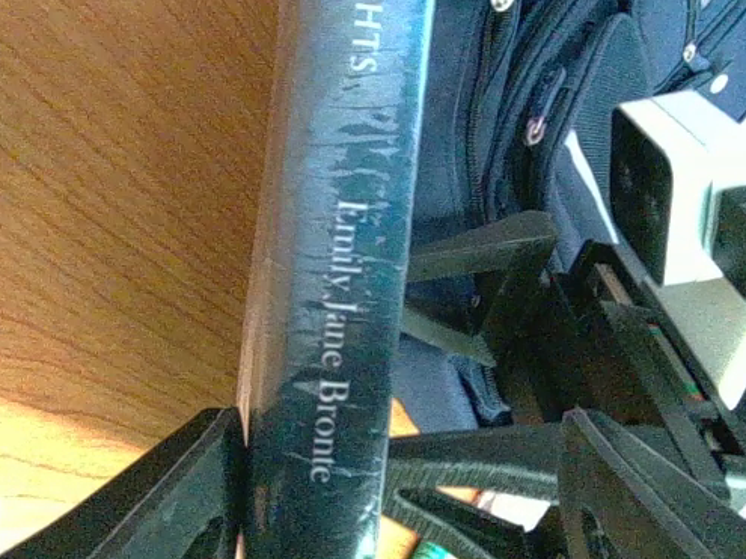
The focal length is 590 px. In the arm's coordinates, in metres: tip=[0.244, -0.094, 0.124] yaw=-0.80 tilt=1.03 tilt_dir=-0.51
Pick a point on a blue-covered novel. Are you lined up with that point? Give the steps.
Blue-covered novel: at (323, 246)
Spot straight below the gripper: (52, 323)
Gap right in the picture ≈ -0.021 m, after correcting for the viewing angle (in raw pixels, the point is right of the landing spot)
Gap up in the picture ≈ 0.037 m
Picture right, in the arm's axes = (cos(yaw), sin(yaw)) = (cos(-0.80), sin(-0.80)) = (0.697, -0.717)
Picture up, in the arm's axes = (-sin(yaw), cos(yaw)) = (0.717, 0.697)
Move = gap right × picture right + gap up × picture up = -0.021 × (0.697, -0.717) + 0.037 × (0.717, 0.697) = (0.012, 0.041) m
Goal = tip + move = (0.244, -0.094) + (0.012, 0.041) = (0.256, -0.053) m
Length of the move = √(0.012² + 0.041²) = 0.043 m
Lined up (within 0.02 m)? 0.043 ≥ 0.02, so no
